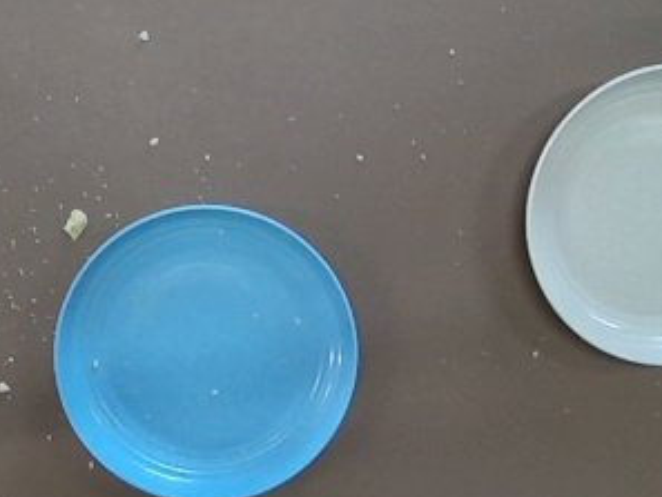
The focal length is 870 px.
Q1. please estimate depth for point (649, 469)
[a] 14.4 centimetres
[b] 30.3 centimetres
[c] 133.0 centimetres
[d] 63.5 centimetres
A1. [d]

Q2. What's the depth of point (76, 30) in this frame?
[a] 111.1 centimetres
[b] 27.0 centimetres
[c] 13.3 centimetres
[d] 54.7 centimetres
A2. [d]

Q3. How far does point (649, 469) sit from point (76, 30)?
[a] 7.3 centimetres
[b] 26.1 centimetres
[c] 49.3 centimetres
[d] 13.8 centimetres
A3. [c]

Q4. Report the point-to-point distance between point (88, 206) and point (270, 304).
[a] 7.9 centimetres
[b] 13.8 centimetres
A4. [b]

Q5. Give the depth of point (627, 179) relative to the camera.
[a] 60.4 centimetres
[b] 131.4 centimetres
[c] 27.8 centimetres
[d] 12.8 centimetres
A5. [a]

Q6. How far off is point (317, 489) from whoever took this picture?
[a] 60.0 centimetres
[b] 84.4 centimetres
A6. [a]

